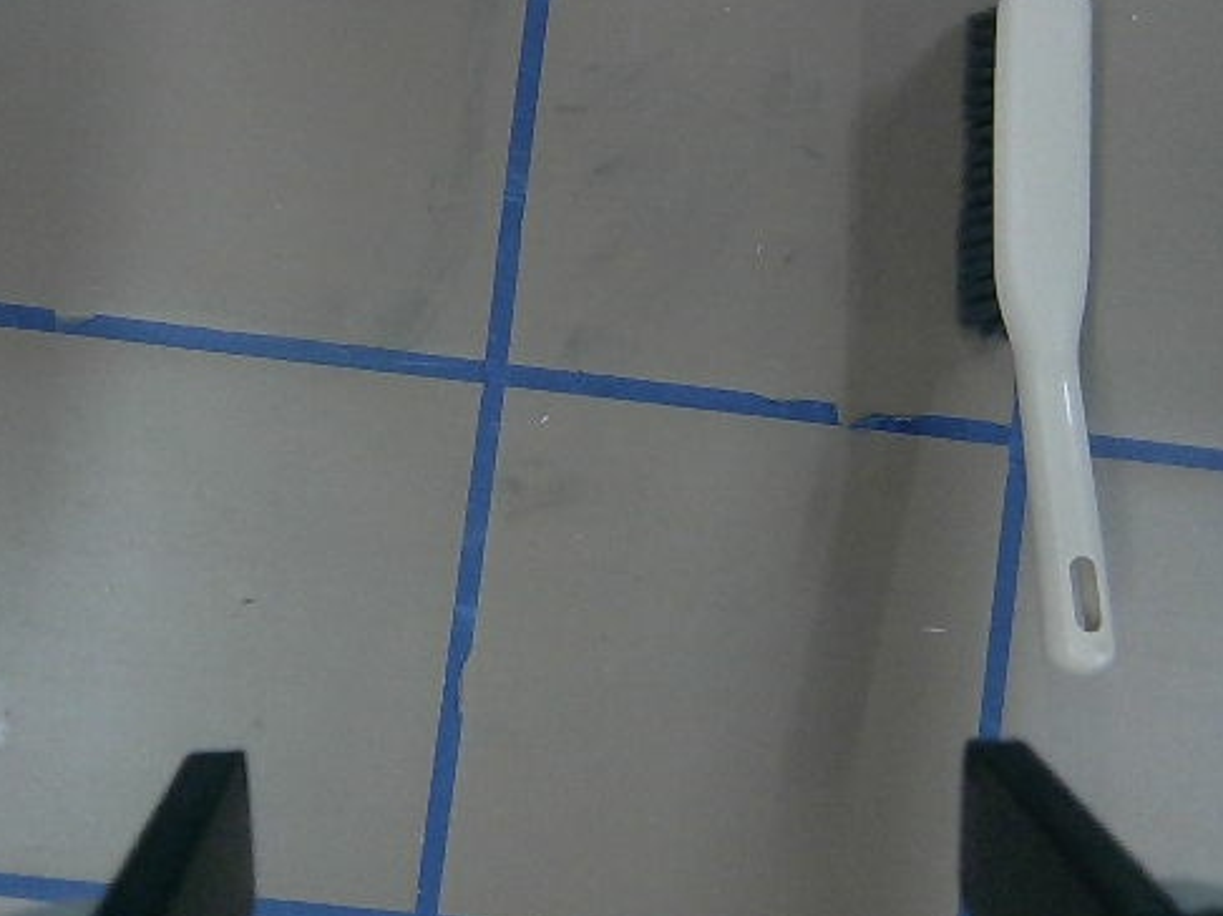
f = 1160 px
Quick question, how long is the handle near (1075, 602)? 12.5 centimetres
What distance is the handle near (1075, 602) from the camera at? 45.2 centimetres
